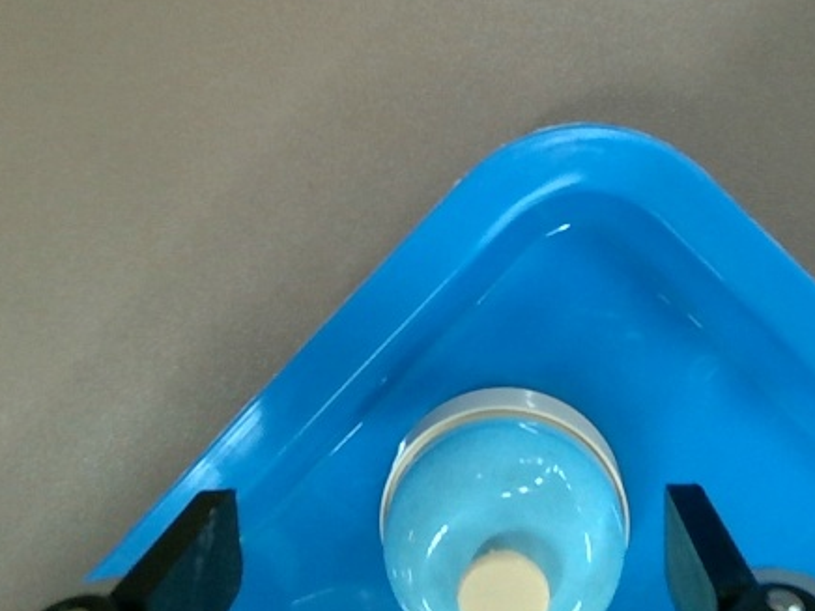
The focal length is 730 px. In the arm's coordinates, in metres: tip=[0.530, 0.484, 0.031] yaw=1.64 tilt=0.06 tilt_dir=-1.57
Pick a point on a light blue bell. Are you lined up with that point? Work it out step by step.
Light blue bell: pixel (505, 535)
Where the gripper would land: (452, 499)
Error right in the picture ≈ 0.013 m
Error up in the picture ≈ -0.005 m
Picture right, in the arm's axes = (cos(yaw), sin(yaw)) = (cos(1.64), sin(1.64)) = (-0.069, 0.998)
Picture up, in the arm's axes = (-sin(yaw), cos(yaw)) = (-0.998, -0.069)
Move = error right * picture right + error up * picture up = 0.013 * (-0.069, 0.998) + (-0.005) * (-0.998, -0.069) = (0.004, 0.013) m
Goal = tip + move = (0.530, 0.484) + (0.004, 0.013) = (0.534, 0.497) m
Length of the move = sqrt(0.004^2 + 0.013^2) = 0.014 m
Lined up (within 0.02 m)? 0.014 < 0.02, so yes
